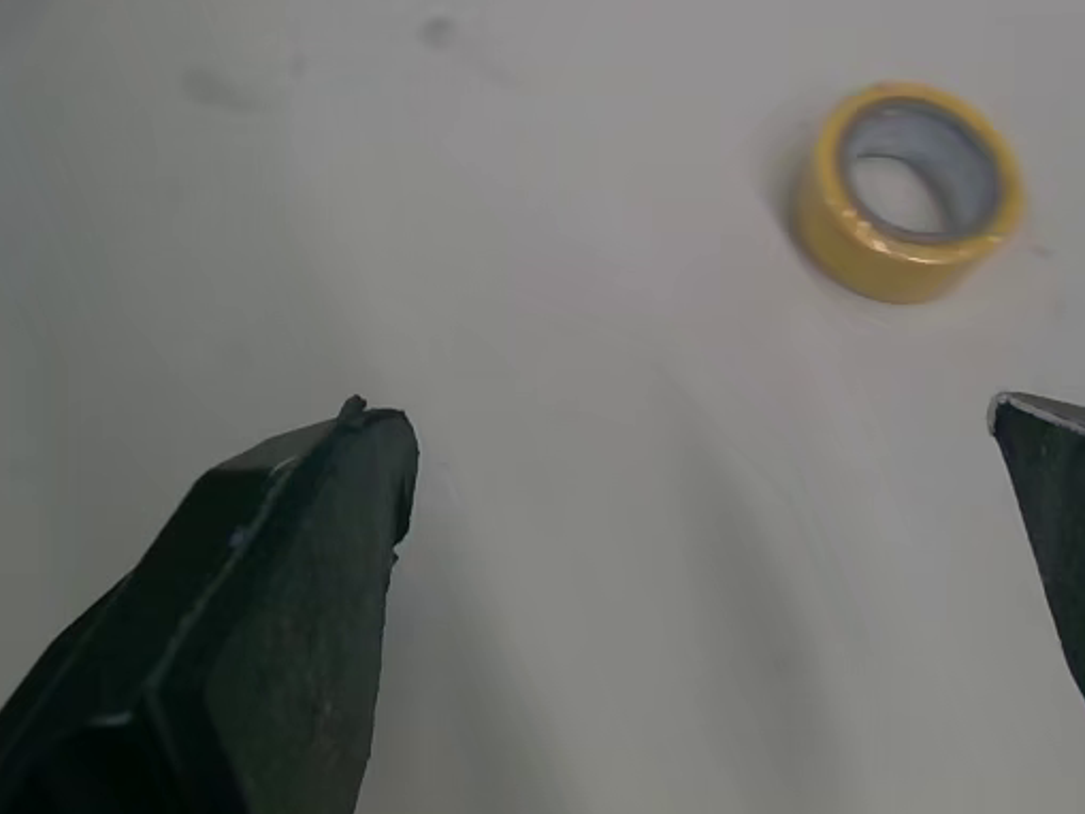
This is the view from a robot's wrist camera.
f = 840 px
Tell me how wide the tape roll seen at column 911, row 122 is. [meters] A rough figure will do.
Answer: 0.05
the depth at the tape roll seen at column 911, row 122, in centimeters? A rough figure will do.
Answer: 19
